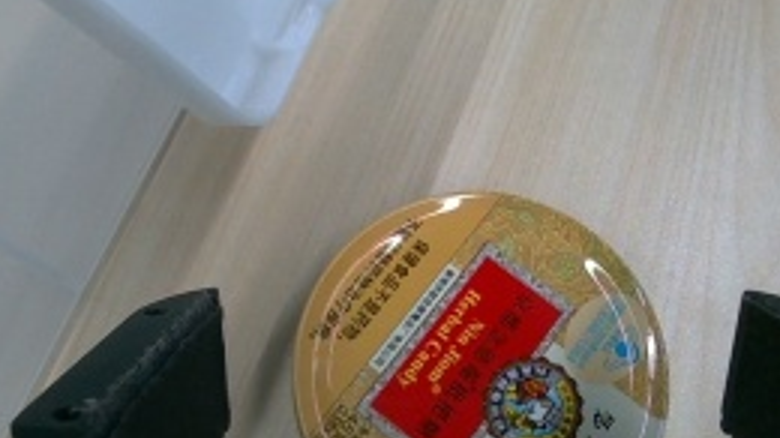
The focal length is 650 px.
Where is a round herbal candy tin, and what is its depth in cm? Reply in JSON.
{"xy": [484, 355], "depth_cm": 12.1}
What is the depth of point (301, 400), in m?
0.117
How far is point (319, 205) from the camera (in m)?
0.153
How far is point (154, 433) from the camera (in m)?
0.073
